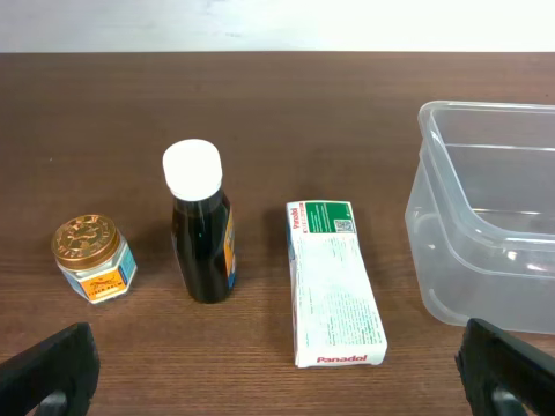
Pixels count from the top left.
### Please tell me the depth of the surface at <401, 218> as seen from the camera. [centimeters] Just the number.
32.1

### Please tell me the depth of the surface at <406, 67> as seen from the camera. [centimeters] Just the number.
54.0

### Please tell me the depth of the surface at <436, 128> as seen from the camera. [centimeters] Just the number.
25.2

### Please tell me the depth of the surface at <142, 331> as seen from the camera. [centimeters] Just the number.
24.7

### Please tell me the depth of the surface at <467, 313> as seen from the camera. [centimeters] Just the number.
24.0

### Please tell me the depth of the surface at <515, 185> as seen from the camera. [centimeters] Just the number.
30.7

